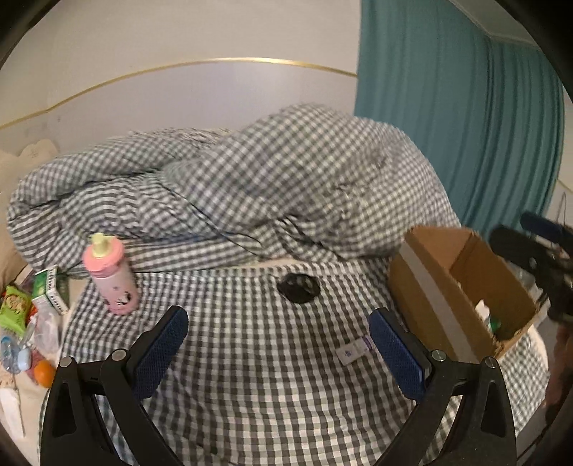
Along the viewing direction, how far away is the cardboard box at column 426, row 283?
1. 0.572m
2. 0.291m
3. 1.124m
2
Which has the lower depth value, the bunched checked duvet at column 251, row 190 or the spot at pixel column 302, row 86?
1. the bunched checked duvet at column 251, row 190
2. the spot at pixel column 302, row 86
1
Could you estimate how far the pink bottle at column 111, row 274 is from the camera?
1. 0.505m
2. 0.287m
2
Out of the small white tube at column 355, row 351 and the spot at pixel column 249, row 410, which one is the farther away?
1. the spot at pixel column 249, row 410
2. the small white tube at column 355, row 351
2
Tell me how far into the scene the spot at pixel column 273, row 385 sits, measured from the camera.
1. 0.265m
2. 0.168m
3. 0.107m
1
Estimate depth: the spot at pixel column 199, row 198.
1. 0.182m
2. 0.527m
3. 0.260m
4. 0.370m
4
